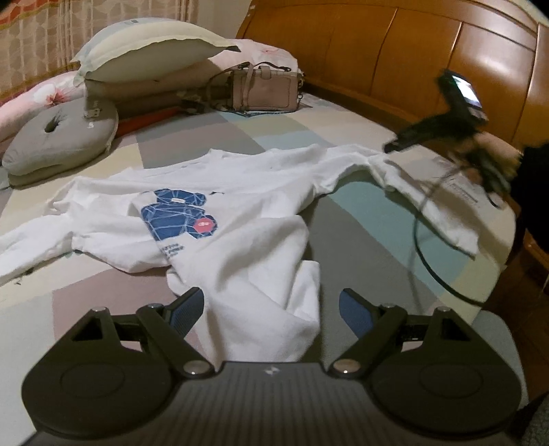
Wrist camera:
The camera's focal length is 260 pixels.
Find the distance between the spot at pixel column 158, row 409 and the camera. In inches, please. 1.6
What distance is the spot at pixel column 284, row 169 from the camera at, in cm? 41.8
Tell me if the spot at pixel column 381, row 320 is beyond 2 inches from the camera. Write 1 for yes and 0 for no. 1
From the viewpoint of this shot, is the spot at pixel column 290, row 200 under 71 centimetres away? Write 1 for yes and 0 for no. 1
